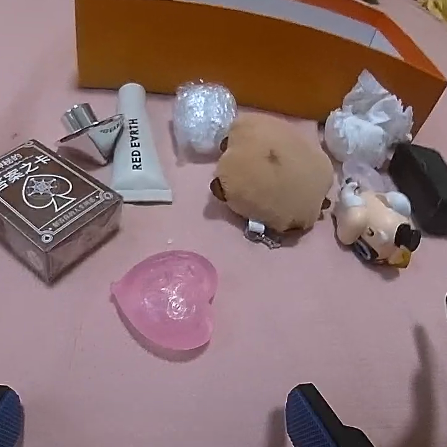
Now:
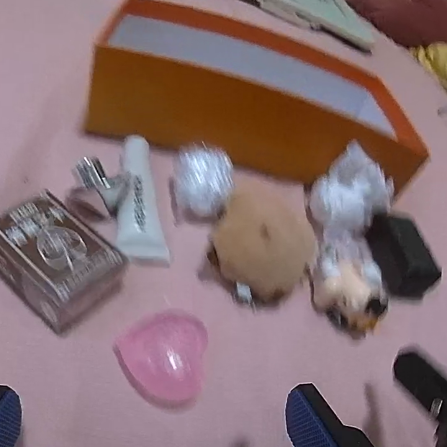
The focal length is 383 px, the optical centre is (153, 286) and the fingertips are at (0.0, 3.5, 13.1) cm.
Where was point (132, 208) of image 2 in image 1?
[127, 150]
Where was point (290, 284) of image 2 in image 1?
[309, 219]
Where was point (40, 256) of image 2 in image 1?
[24, 203]
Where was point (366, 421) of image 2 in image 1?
[414, 367]
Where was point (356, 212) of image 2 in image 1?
[375, 141]
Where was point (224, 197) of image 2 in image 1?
[226, 128]
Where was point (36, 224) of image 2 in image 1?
[21, 172]
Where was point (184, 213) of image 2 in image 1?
[185, 152]
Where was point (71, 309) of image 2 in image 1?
[60, 256]
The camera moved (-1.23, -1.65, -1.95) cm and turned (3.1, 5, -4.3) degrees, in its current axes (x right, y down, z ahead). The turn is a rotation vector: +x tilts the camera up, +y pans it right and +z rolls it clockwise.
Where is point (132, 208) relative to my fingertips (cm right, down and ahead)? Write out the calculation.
In image 1: (127, 150)
Lens distortion: too large to triangulate
Estimated depth ≈ 19.9 cm
Right of the camera = (x - centre x) × depth / focal length = (132 - 153) × 19.9 / 383 = -1.1 cm
Down from the camera = (y - centre y) × depth / focal length = (208 - 286) × 19.9 / 383 = -4.1 cm
Offset = (right, down, depth) - fingertips = (-1.1, -4.1, 19.9) - (0.0, 3.5, 13.1) = (-1.1, -7.6, 6.8) cm
Between the fingers? no
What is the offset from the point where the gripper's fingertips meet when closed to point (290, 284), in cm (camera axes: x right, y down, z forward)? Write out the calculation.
In image 1: (309, 219)
Lens distortion: too large to triangulate
Estimated depth ≈ 17.9 cm
Right of the camera ≈ 6.7 cm
Down from the camera ≈ -0.1 cm
Offset = (right, down, depth) - fingertips = (6.7, -0.1, 17.9) - (0.0, 3.5, 13.1) = (6.7, -3.6, 4.8) cm
Between the fingers? no
